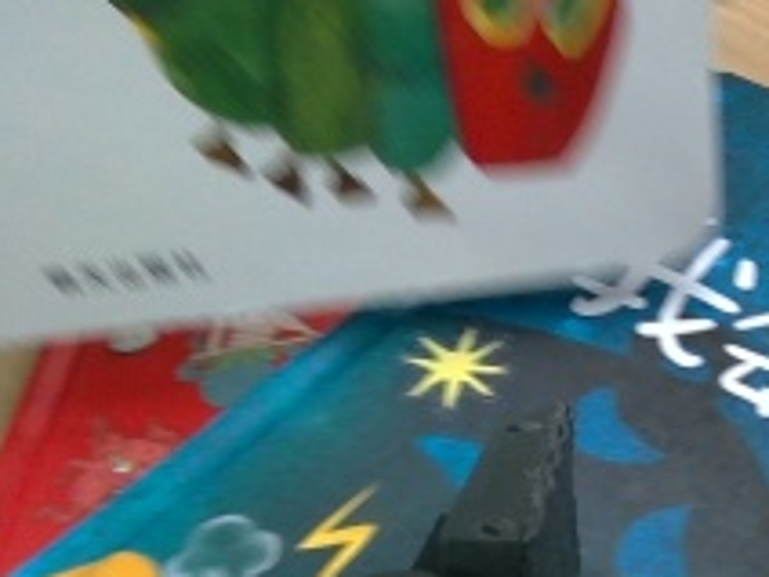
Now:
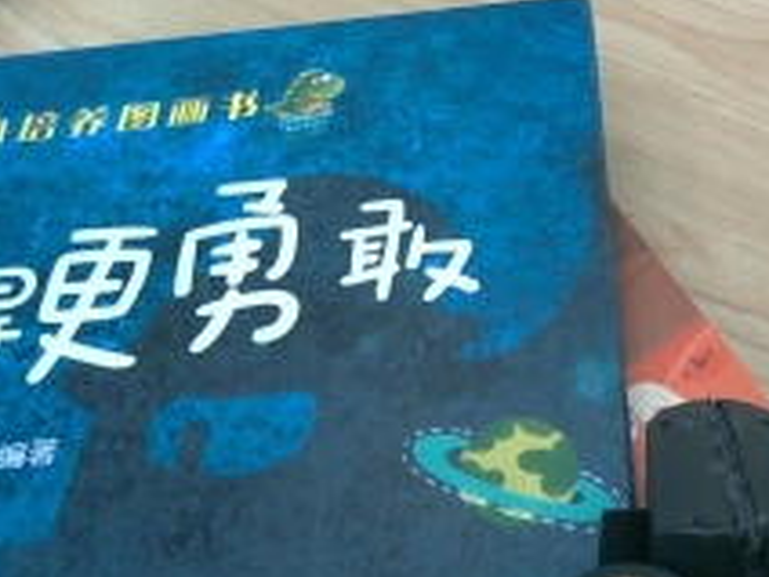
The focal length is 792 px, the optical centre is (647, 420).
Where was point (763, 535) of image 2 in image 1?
on the gripper
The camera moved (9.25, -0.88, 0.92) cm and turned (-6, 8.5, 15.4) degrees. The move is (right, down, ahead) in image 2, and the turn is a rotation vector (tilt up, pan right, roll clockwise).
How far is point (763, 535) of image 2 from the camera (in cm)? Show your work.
Same point in image 1: it moves with the camera, so can't triangulate
Depth by eye ≈ 7.3 cm
